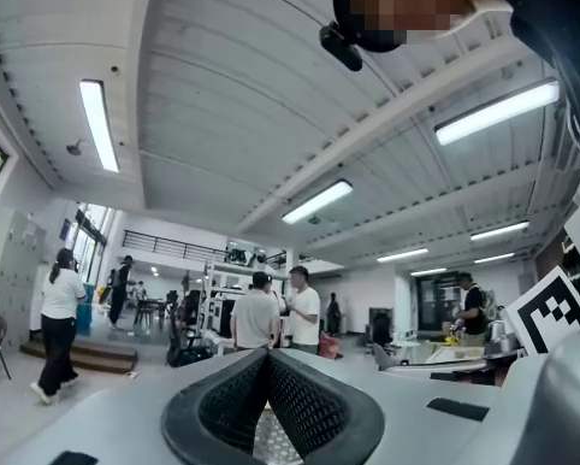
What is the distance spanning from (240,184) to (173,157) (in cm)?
94.6

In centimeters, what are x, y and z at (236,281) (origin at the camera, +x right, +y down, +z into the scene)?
(-232.1, 211.7, 748.2)

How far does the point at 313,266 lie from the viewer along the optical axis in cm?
579.5

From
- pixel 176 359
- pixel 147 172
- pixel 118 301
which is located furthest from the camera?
pixel 118 301

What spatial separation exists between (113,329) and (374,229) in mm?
5452

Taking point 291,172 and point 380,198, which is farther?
point 380,198

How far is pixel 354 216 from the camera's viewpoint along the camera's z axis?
3263mm

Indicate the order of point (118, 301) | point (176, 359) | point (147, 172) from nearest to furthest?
point (176, 359)
point (147, 172)
point (118, 301)

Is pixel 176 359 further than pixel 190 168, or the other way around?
pixel 190 168

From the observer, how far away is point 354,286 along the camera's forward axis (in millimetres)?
5797

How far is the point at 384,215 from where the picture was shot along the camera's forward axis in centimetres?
317.0

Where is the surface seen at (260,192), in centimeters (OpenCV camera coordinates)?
(-42.5, -60.4, 267.0)

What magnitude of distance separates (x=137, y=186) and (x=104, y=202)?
106.9cm

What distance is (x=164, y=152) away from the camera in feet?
5.899

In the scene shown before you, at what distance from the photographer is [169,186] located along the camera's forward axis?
236.7 cm

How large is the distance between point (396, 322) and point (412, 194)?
4155mm

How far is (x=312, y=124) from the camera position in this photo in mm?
1669

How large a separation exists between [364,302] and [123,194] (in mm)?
6776

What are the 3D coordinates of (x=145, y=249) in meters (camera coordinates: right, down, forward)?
(-4.238, 0.396, 4.322)

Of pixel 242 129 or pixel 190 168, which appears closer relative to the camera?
pixel 242 129

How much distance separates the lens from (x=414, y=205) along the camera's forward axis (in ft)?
9.216

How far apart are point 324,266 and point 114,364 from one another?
5523mm

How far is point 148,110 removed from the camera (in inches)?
50.53
